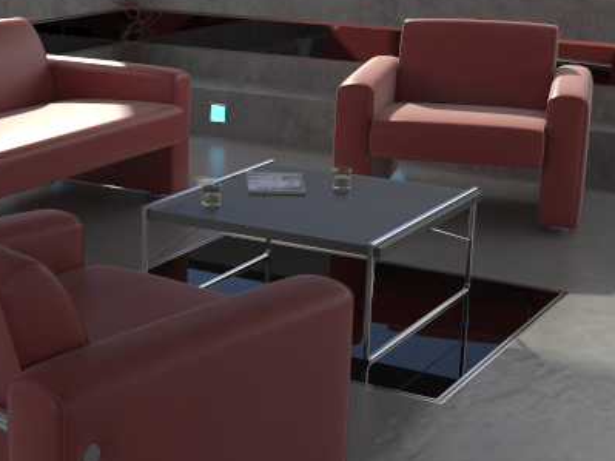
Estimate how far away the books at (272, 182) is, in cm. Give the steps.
Endpoints: (246, 183), (304, 184)
Physical size ≈ 23.6 cm
Apparent size = √((304 - 246)² + (184 - 183)²) = 58 px
Focal length ≈ 1370 px
Depth = focal length × physical size / apparent size = 1370 × 23.6 / 58 = 557.4 cm
